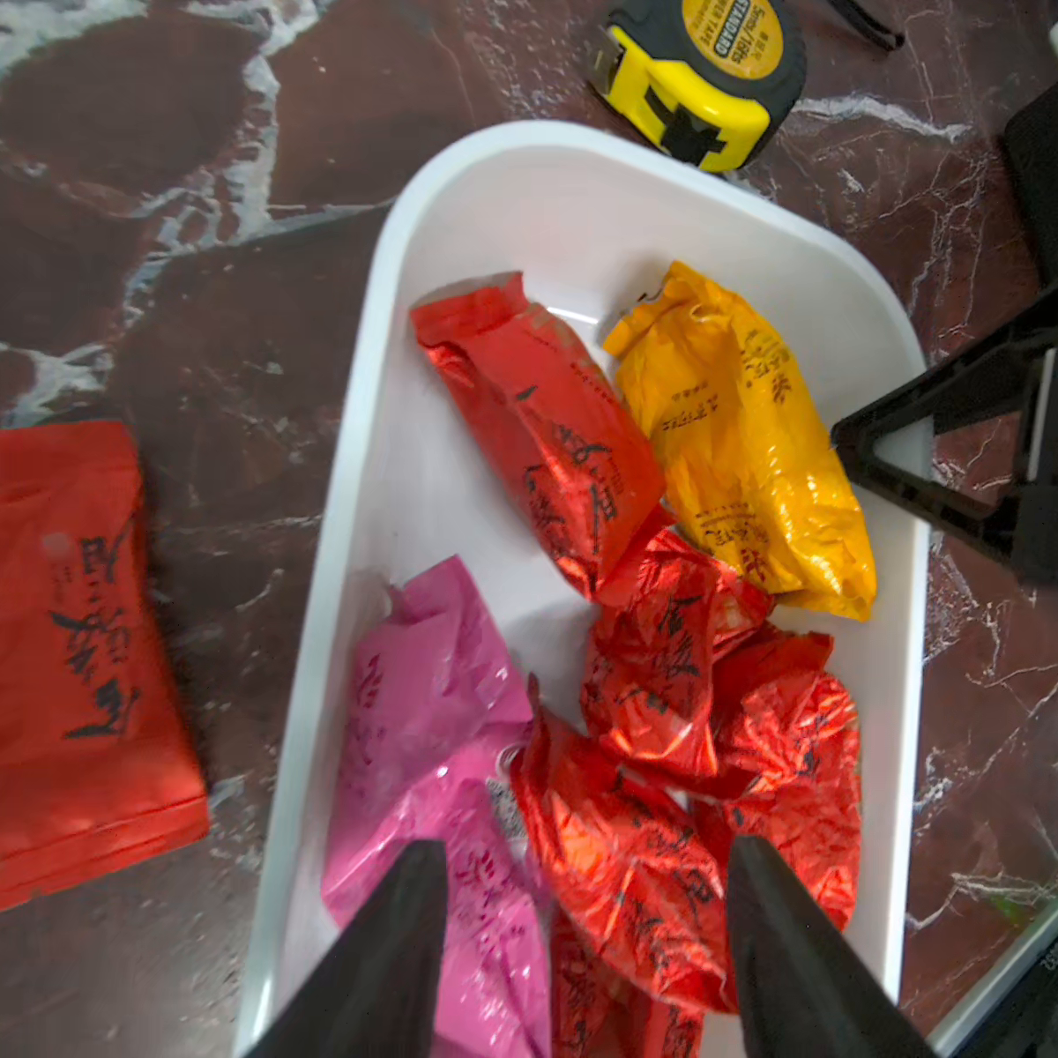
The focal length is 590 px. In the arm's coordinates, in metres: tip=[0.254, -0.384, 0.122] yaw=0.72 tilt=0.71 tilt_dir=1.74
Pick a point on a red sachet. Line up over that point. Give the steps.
Red sachet: at (55, 769)
Going straight down, the gripper lands at: (491, 771)
Offset right in the picture ≈ -0.099 m
Offset up in the picture ≈ 0.003 m
Picture right, in the arm's axes = (cos(yaw), sin(yaw)) = (cos(0.72), sin(0.72)) = (0.752, 0.659)
Picture up, in the arm's axes = (-sin(yaw), cos(yaw)) = (-0.659, 0.752)
Move = offset right × picture right + offset up × picture up = -0.099 × (0.752, 0.659) + 0.003 × (-0.659, 0.752) = (-0.076, -0.063) m
Target = tip + move = (0.254, -0.384) + (-0.076, -0.063) = (0.178, -0.447) m
Distance to move = √((-0.076)² + (-0.063)²) = 0.099 m
Already lined up (within 0.02 m)? 0.099 ≥ 0.02, so no
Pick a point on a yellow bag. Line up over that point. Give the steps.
Yellow bag: at (707, 376)
Going straight down, the gripper lands at: (491, 771)
Offset right in the picture ≈ 0.066 m
Offset up in the picture ≈ 0.103 m
Picture right, in the arm's axes = (cos(yaw), sin(yaw)) = (cos(0.72), sin(0.72)) = (0.752, 0.659)
Picture up, in the arm's axes = (-sin(yaw), cos(yaw)) = (-0.659, 0.752)
Move = offset right × picture right + offset up × picture up = 0.066 × (0.752, 0.659) + 0.103 × (-0.659, 0.752) = (-0.018, 0.121) m
Target = tip + move = (0.254, -0.384) + (-0.018, 0.121) = (0.236, -0.263) m
Distance to move = √((-0.018)² + 0.121²) = 0.122 m
Already lined up (within 0.02 m)? 0.122 ≥ 0.02, so no
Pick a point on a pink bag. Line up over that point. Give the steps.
Pink bag: at (443, 711)
Going straight down, the gripper lands at: (491, 771)
Offset right in the picture ≈ -0.013 m
Offset up in the picture ≈ 0.015 m
Picture right, in the arm's axes = (cos(yaw), sin(yaw)) = (cos(0.72), sin(0.72)) = (0.752, 0.659)
Picture up, in the arm's axes = (-sin(yaw), cos(yaw)) = (-0.659, 0.752)
Move = offset right × picture right + offset up × picture up = -0.013 × (0.752, 0.659) + 0.015 × (-0.659, 0.752) = (-0.020, 0.003) m
Target = tip + move = (0.254, -0.384) + (-0.020, 0.003) = (0.234, -0.381) m
Distance to move = √((-0.020)² + 0.003²) = 0.02022 m
Already lined up (within 0.02 m)? 0.02022 ≥ 0.02, so no
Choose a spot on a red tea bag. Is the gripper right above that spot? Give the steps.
Red tea bag: at (660, 641)
Going straight down, the gripper lands at: (491, 771)
Offset right in the picture ≈ 0.050 m
Offset up in the picture ≈ 0.028 m
Picture right, in the arm's axes = (cos(yaw), sin(yaw)) = (cos(0.72), sin(0.72)) = (0.752, 0.659)
Picture up, in the arm's axes = (-sin(yaw), cos(yaw)) = (-0.659, 0.752)
Move = offset right × picture right + offset up × picture up = 0.050 × (0.752, 0.659) + 0.028 × (-0.659, 0.752) = (0.019, 0.054) m
Target = tip + move = (0.254, -0.384) + (0.019, 0.054) = (0.273, -0.330) m
Distance to move = √(0.019² + 0.054²) = 0.057 m
Lined up (within 0.02 m)? 0.057 ≥ 0.02, so no
